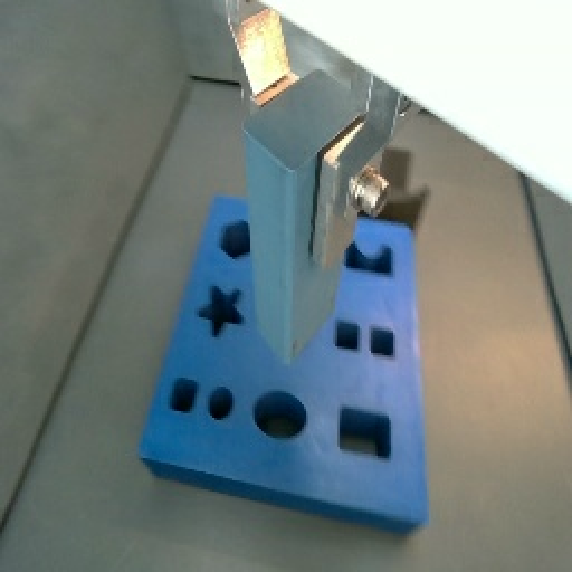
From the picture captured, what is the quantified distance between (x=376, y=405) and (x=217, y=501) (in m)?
0.153

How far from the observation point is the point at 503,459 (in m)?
0.325

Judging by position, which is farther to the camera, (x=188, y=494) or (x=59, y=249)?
(x=59, y=249)

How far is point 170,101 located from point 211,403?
41.3cm

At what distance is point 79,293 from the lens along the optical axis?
38.6cm

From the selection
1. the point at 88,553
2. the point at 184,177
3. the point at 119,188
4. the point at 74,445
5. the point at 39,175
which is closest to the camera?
the point at 88,553

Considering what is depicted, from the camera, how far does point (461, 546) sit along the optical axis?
0.964 feet

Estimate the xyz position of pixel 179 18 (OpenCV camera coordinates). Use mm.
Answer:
(-171, -349, 598)

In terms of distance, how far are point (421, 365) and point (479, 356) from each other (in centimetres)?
6.6

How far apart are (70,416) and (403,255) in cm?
35.9

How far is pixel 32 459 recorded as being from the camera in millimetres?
323

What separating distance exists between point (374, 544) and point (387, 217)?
0.847 feet

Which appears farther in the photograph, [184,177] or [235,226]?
[184,177]

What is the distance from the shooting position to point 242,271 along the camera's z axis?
0.360 metres

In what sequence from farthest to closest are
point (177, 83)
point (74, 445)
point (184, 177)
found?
1. point (177, 83)
2. point (184, 177)
3. point (74, 445)

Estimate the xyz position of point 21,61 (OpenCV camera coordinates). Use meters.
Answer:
(-0.280, -0.185, 0.377)

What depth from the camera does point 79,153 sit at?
411 millimetres

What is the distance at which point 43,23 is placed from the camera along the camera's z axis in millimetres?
401

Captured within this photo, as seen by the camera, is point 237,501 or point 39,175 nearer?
point 237,501

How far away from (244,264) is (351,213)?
24.0 cm

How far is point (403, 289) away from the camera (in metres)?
0.352

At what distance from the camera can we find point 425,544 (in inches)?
11.58

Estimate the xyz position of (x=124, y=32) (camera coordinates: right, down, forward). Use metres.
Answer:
(-0.221, -0.274, 0.493)
